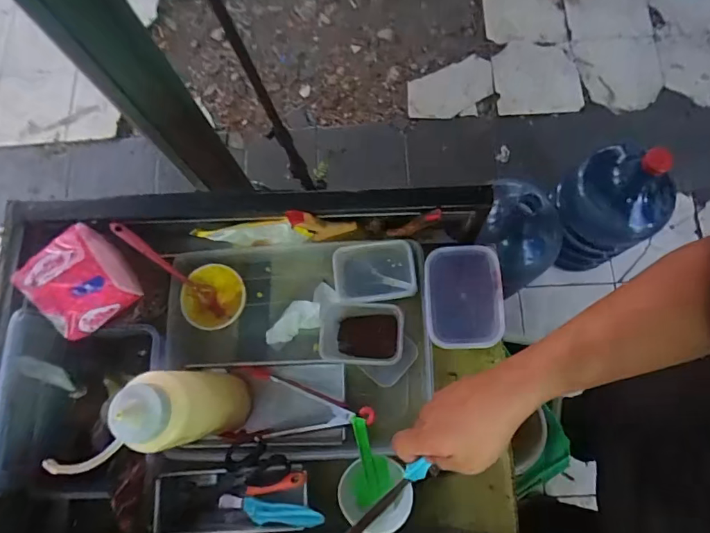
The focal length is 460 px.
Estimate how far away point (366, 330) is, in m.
0.59
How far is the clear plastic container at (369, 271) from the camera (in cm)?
62.9
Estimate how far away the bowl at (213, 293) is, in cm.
67.6
